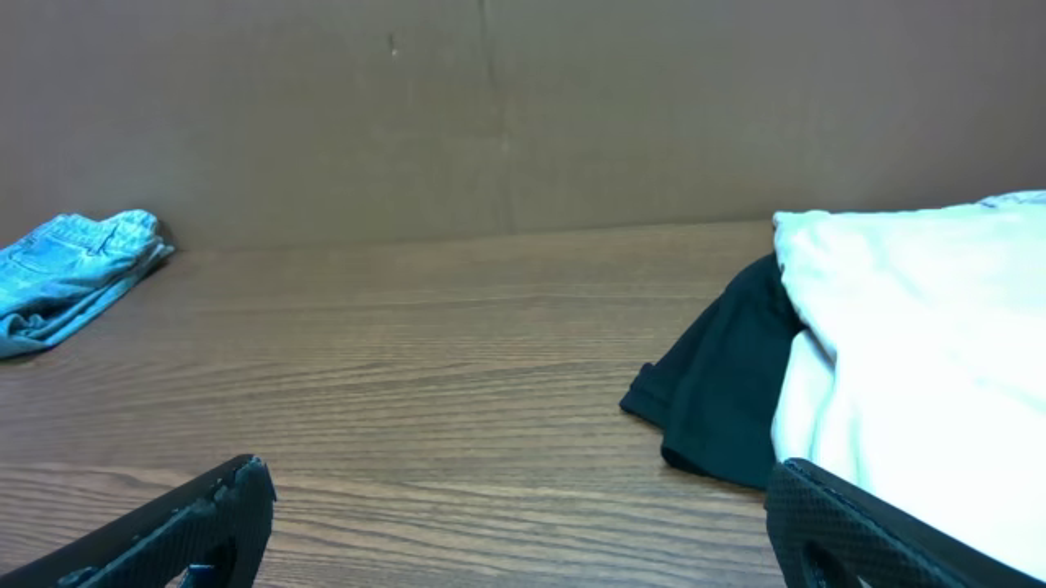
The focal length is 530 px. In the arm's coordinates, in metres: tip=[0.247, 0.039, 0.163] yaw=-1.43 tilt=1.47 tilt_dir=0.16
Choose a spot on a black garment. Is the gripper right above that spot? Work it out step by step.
Black garment: pixel (706, 392)
Going straight down, the gripper lands: below the picture
Error right in the picture ≈ 0.099 m
Error up in the picture ≈ 0.196 m
Picture right, in the arm's axes = (cos(yaw), sin(yaw)) = (cos(-1.43), sin(-1.43)) = (0.140, -0.990)
Picture up, in the arm's axes = (-sin(yaw), cos(yaw)) = (0.990, 0.140)
Move = error right × picture right + error up × picture up = 0.099 × (0.140, -0.990) + 0.196 × (0.990, 0.140) = (0.208, -0.071) m
Goal = tip + move = (0.247, 0.039) + (0.208, -0.071) = (0.455, -0.032) m
Distance to move = √(0.208² + (-0.071)²) = 0.220 m
Lined up (within 0.02 m)? 0.220 ≥ 0.02, so no
